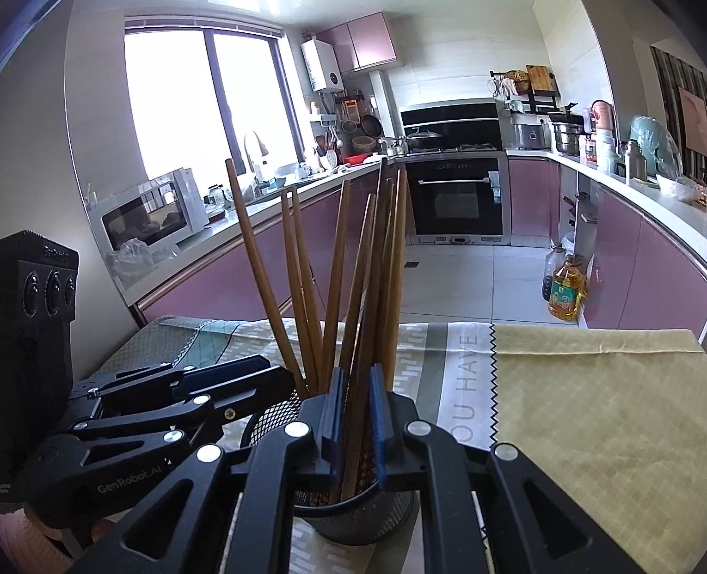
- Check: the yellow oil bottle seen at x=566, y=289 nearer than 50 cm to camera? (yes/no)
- No.
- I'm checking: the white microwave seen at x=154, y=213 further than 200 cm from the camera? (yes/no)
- No.
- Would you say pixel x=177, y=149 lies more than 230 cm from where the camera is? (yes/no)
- No.
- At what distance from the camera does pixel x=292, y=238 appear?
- 16.4 cm, roughly.
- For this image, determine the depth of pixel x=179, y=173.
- I'd estimate 77.5 cm.
